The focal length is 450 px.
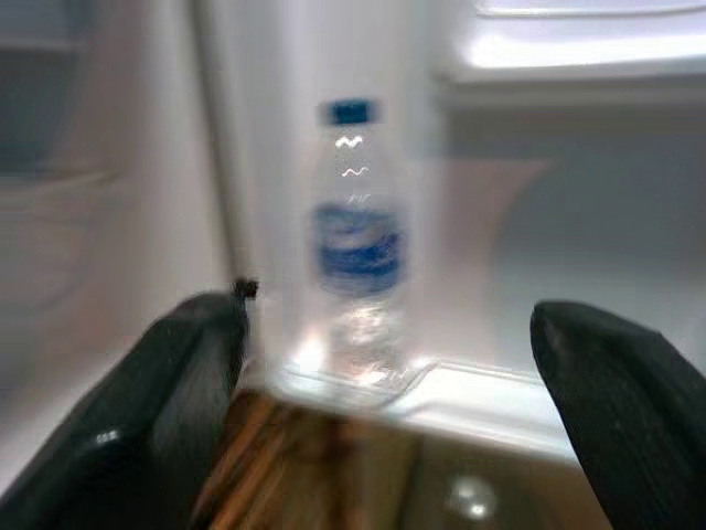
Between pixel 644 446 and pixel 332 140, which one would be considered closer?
pixel 644 446

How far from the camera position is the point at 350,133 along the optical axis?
10.21 inches

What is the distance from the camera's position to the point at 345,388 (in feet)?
1.098

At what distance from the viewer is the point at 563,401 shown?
8.7 cm

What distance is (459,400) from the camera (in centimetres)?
32.6

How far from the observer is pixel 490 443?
293mm

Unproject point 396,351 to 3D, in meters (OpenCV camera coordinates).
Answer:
(0.029, 0.064, 0.328)

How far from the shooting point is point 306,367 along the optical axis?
0.361m

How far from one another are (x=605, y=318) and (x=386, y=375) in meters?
0.264

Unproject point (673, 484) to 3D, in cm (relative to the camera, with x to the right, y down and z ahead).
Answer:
(4.4, 3.1, 6.2)

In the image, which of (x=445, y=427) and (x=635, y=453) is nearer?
(x=635, y=453)

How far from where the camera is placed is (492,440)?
292 millimetres

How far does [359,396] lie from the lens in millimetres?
329

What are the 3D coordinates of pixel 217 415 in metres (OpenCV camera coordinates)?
(-0.026, 0.028, 0.083)

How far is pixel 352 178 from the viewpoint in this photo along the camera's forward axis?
26.8 cm

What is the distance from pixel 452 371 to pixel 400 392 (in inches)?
1.77

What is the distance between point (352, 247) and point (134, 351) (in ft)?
0.678

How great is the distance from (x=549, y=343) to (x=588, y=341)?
0.014 metres

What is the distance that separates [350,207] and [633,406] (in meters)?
0.214
